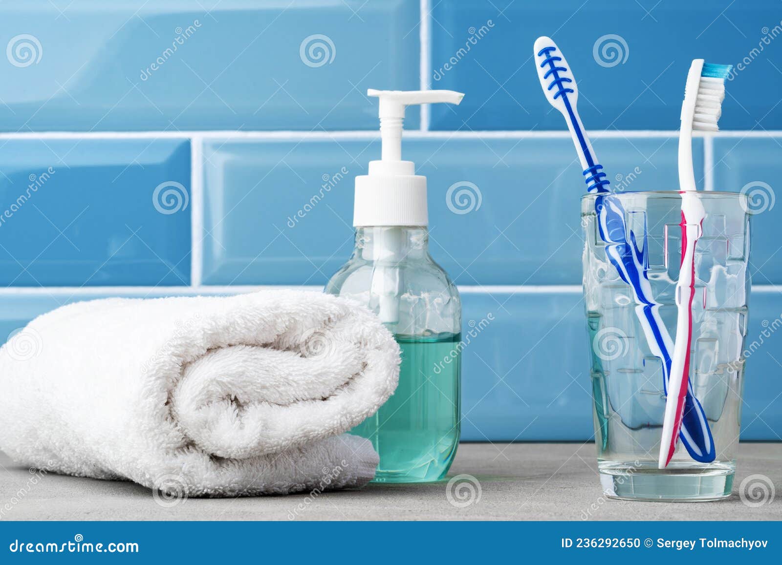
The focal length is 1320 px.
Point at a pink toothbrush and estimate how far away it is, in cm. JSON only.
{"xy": [692, 227], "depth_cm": 52.7}
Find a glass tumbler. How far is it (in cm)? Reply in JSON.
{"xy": [647, 362], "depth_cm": 53.4}
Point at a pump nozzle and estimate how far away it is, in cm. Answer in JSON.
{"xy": [393, 196], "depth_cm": 59.1}
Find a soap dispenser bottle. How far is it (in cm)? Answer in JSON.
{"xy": [407, 304], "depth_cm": 59.4}
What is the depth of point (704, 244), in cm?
53.1
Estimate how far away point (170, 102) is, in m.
0.788
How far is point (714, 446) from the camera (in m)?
0.533
